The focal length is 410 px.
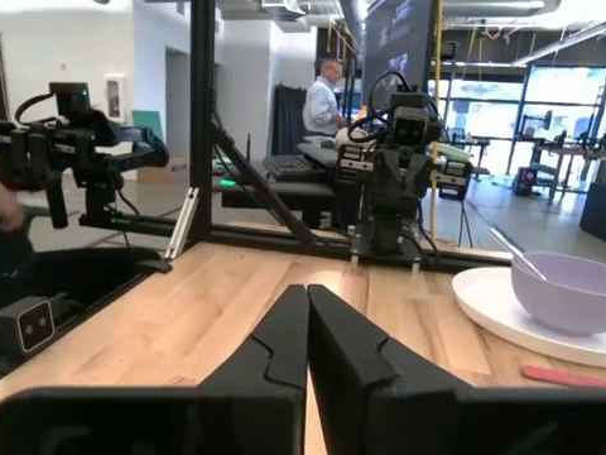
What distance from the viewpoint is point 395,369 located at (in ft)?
0.209

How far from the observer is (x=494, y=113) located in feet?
18.392

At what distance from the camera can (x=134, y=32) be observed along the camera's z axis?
4989 millimetres

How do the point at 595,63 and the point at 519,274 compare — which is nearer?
the point at 519,274

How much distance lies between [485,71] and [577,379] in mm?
5934

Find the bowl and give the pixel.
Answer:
(581, 290)

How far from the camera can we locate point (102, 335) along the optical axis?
1.473ft

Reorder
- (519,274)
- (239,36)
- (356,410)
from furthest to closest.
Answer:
(239,36)
(519,274)
(356,410)

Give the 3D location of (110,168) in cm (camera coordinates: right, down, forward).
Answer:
(-40.0, -12.2, 81.8)

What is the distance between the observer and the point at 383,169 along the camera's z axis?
0.580 metres

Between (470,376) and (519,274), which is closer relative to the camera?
(470,376)

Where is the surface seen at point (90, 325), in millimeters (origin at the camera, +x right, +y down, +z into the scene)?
(-254, 117, 467)

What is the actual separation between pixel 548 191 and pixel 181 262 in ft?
20.216

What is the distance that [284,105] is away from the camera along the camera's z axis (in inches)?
237.37

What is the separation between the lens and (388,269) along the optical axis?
2.401ft

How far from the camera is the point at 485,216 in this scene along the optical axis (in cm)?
501.1

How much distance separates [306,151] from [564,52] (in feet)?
18.467

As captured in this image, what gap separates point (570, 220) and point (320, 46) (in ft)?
13.044

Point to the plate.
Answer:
(498, 314)
